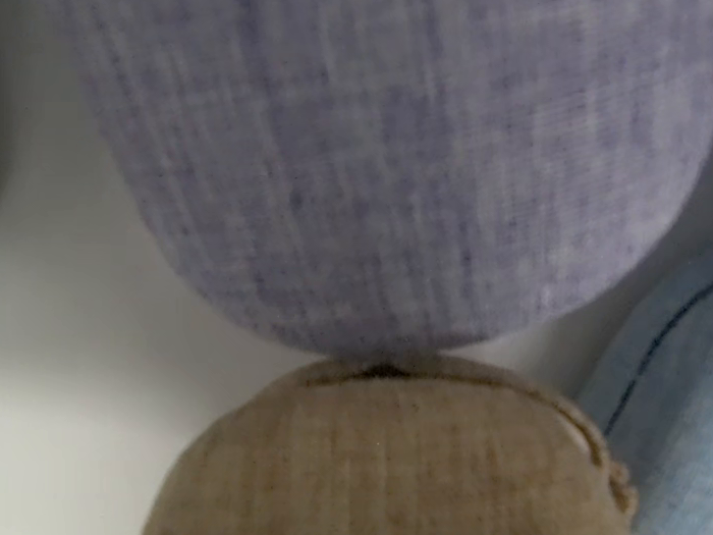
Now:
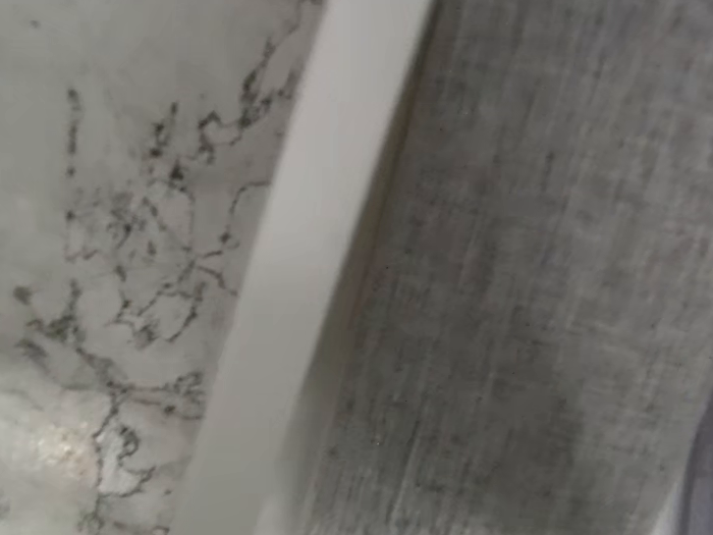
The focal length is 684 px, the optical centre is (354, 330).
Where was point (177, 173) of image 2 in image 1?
out of view
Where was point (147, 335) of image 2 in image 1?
out of view
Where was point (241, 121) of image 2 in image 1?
out of view
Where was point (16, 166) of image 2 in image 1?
out of view
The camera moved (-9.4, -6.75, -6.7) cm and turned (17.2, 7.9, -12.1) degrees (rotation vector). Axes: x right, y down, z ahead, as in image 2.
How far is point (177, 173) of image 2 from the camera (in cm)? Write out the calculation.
Match in image 1: out of view, so can't triangulate
Estimated depth ~ 12.5 cm
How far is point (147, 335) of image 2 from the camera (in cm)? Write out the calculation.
Match in image 1: out of view, so can't triangulate
Estimated depth ~ 13.3 cm
